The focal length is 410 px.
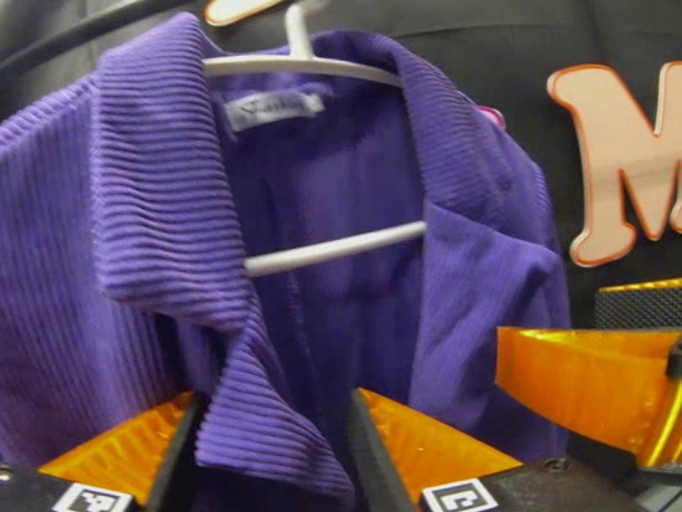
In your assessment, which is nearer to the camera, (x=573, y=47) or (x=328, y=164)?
(x=328, y=164)

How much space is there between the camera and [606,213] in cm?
44.5

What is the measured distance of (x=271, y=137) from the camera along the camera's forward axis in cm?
16.4

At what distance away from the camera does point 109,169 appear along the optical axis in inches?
3.24

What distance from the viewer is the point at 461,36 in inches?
17.37

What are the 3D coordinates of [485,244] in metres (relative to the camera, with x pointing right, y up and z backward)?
(0.061, 0.004, -0.160)

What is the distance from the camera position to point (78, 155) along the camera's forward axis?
0.093 m

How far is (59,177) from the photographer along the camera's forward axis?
0.299 feet

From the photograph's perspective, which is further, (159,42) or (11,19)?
(11,19)

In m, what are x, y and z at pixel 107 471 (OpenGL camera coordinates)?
(-0.051, -0.061, -0.069)

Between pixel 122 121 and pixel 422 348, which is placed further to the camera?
pixel 422 348

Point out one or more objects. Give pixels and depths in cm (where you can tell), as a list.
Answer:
- purple jacket (65, 260): 9.3 cm
- white hanger (339, 246)

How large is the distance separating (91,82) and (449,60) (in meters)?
0.479

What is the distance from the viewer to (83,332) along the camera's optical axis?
0.097 metres

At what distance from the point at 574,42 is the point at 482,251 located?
49.6 centimetres

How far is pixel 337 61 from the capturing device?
0.155 meters

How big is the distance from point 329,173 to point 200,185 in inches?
3.53

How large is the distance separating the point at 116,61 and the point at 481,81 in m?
0.477
